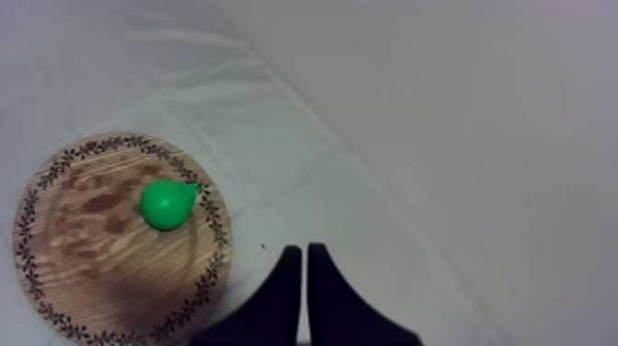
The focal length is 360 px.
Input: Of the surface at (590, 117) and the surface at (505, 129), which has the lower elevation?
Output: the surface at (505, 129)
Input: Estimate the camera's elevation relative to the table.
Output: 46.2 cm
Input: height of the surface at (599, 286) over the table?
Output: 20.7 cm
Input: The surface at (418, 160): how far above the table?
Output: 7.3 cm
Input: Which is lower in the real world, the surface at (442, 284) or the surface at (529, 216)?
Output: the surface at (442, 284)
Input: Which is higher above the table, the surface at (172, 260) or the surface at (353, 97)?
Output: the surface at (353, 97)
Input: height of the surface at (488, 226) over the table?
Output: 9.9 cm
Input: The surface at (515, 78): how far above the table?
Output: 27.7 cm
